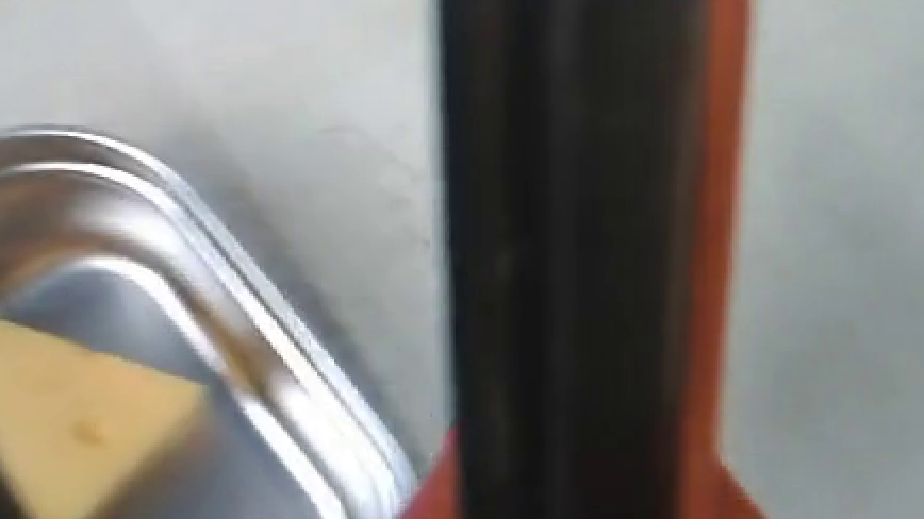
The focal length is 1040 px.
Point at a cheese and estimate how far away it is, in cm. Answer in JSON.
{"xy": [58, 422], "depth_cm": 25.9}
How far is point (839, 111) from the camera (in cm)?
40.1
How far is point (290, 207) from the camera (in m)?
0.33
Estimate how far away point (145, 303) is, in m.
0.30
